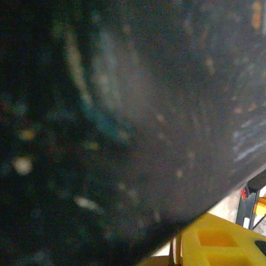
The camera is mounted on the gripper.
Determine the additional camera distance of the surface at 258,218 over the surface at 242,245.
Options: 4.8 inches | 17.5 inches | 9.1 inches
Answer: 9.1 inches
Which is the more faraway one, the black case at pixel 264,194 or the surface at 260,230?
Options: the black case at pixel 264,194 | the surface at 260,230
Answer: the surface at 260,230
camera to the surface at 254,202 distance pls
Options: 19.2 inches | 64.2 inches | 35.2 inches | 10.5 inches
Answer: 10.5 inches
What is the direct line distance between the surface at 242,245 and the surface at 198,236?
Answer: 0.5 inches.
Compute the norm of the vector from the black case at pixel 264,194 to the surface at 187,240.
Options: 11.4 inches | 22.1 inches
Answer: 11.4 inches
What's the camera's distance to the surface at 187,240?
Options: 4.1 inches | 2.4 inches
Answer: 2.4 inches
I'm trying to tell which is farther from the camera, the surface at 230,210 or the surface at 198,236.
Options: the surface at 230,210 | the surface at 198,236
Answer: the surface at 230,210
